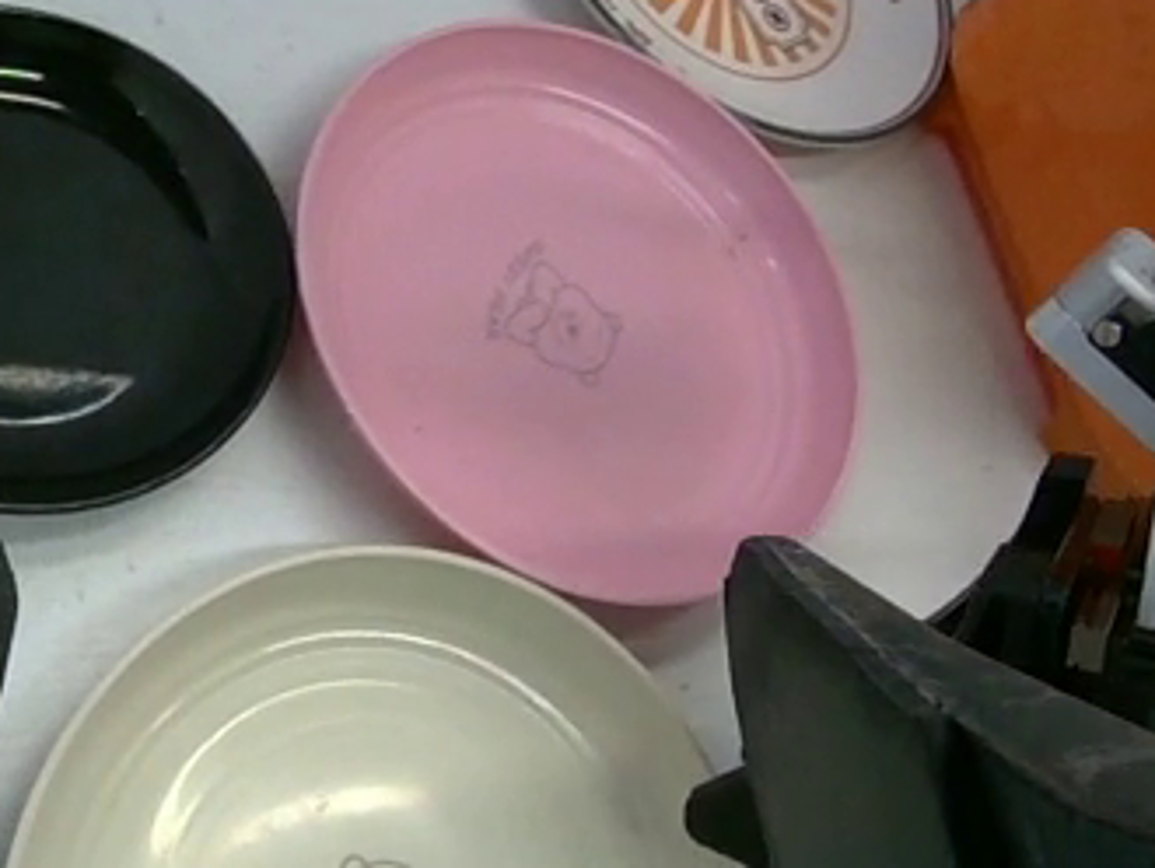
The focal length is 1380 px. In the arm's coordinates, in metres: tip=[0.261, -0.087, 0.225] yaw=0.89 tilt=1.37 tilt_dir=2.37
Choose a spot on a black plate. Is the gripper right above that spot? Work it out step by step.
Black plate: pixel (5, 271)
Where the gripper would land: (22, 841)
Offset right in the image ≈ -0.024 m
Offset up in the image ≈ 0.146 m
Image right, in the arm's axes = (cos(yaw), sin(yaw)) = (cos(0.89), sin(0.89)) = (0.629, 0.777)
Image up, in the arm's axes = (-sin(yaw), cos(yaw)) = (-0.777, 0.629)
Move = offset right · image right + offset up · image up = -0.024 · (0.629, 0.777) + 0.146 · (-0.777, 0.629) = (-0.129, 0.073) m
New position = tip + move = (0.261, -0.087) + (-0.129, 0.073) = (0.132, -0.014) m
Length of the move = √((-0.129)² + 0.073²) = 0.148 m
Lined up (within 0.02 m)? 0.148 ≥ 0.02, so no
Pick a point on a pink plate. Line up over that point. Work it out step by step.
Pink plate: pixel (582, 323)
Where the gripper would land: (22, 841)
Offset right in the image ≈ 0.157 m
Offset up in the image ≈ 0.175 m
Image right, in the arm's axes = (cos(yaw), sin(yaw)) = (cos(0.89), sin(0.89)) = (0.629, 0.777)
Image up, in the arm's axes = (-sin(yaw), cos(yaw)) = (-0.777, 0.629)
Move = offset right · image right + offset up · image up = 0.157 · (0.629, 0.777) + 0.175 · (-0.777, 0.629) = (-0.037, 0.232) m
New position = tip + move = (0.261, -0.087) + (-0.037, 0.232) = (0.224, 0.145) m
Length of the move = √((-0.037)² + 0.232²) = 0.235 m
Lined up before the move (within 0.02 m)? 0.235 ≥ 0.02, so no
